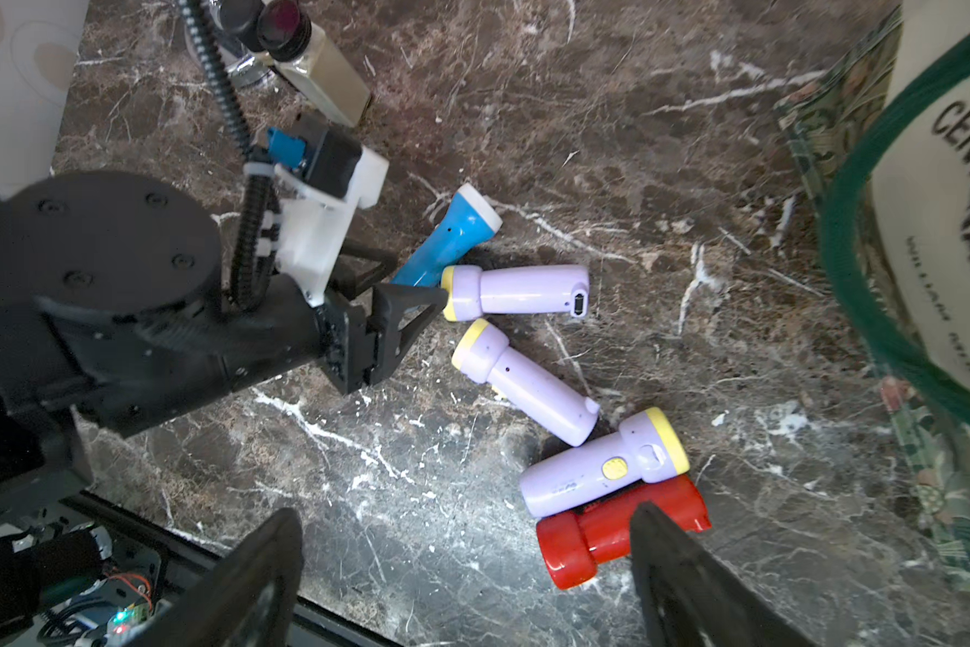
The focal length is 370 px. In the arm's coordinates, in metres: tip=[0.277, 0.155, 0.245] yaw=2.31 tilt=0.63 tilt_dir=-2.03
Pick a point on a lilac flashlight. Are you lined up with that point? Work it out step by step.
Lilac flashlight: at (486, 358)
Going straight down, the gripper lands at: (532, 417)
Error right in the image: about -0.035 m
Error up in the image: about 0.044 m
Image right, in the arm's axes = (cos(yaw), sin(yaw)) = (cos(2.31), sin(2.31)) = (-0.674, 0.739)
Image up, in the arm's axes = (-sin(yaw), cos(yaw)) = (-0.739, -0.674)
Move = error right * image right + error up * image up = -0.035 * (-0.674, 0.739) + 0.044 * (-0.739, -0.674) = (-0.009, -0.056) m
Goal = tip + move = (0.277, 0.155) + (-0.009, -0.056) = (0.268, 0.099) m
Distance to move = sqrt((-0.009)^2 + (-0.056)^2) = 0.057 m
Lined up (within 0.02 m)? 0.057 >= 0.02, so no
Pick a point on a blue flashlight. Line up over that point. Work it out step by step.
Blue flashlight: at (472, 221)
Going straight down, the gripper lands at: (532, 417)
Error right in the image: about -0.046 m
Error up in the image: about 0.149 m
Image right, in the arm's axes = (cos(yaw), sin(yaw)) = (cos(2.31), sin(2.31)) = (-0.674, 0.739)
Image up, in the arm's axes = (-sin(yaw), cos(yaw)) = (-0.739, -0.674)
Move = error right * image right + error up * image up = -0.046 * (-0.674, 0.739) + 0.149 * (-0.739, -0.674) = (-0.079, -0.134) m
Goal = tip + move = (0.277, 0.155) + (-0.079, -0.134) = (0.198, 0.021) m
Distance to move = sqrt((-0.079)^2 + (-0.134)^2) = 0.156 m
Lined up to begin with (within 0.02 m)? 0.156 >= 0.02, so no
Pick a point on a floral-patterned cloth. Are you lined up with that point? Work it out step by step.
Floral-patterned cloth: at (825, 115)
Going straight down, the gripper lands at: (532, 417)
Error right in the image: about 0.215 m
Error up in the image: about 0.212 m
Image right, in the arm's axes = (cos(yaw), sin(yaw)) = (cos(2.31), sin(2.31)) = (-0.674, 0.739)
Image up, in the arm's axes = (-sin(yaw), cos(yaw)) = (-0.739, -0.674)
Move = error right * image right + error up * image up = 0.215 * (-0.674, 0.739) + 0.212 * (-0.739, -0.674) = (-0.302, 0.016) m
Goal = tip + move = (0.277, 0.155) + (-0.302, 0.016) = (-0.025, 0.171) m
Distance to move = sqrt((-0.302)^2 + 0.016^2) = 0.302 m
Lined up (within 0.02 m)? 0.302 >= 0.02, so no
